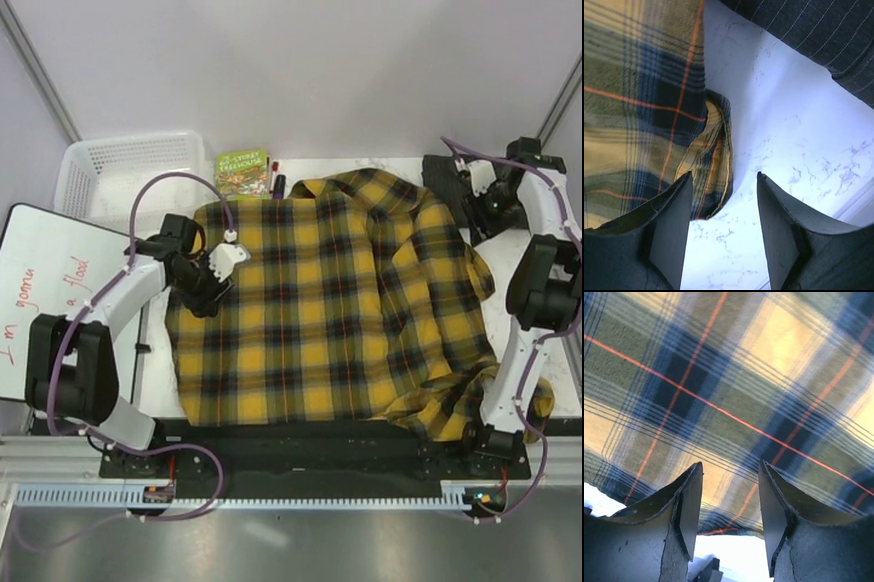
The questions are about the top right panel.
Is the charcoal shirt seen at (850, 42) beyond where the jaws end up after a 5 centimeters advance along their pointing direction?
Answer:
Yes.
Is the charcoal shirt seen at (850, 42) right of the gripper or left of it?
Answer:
Right.
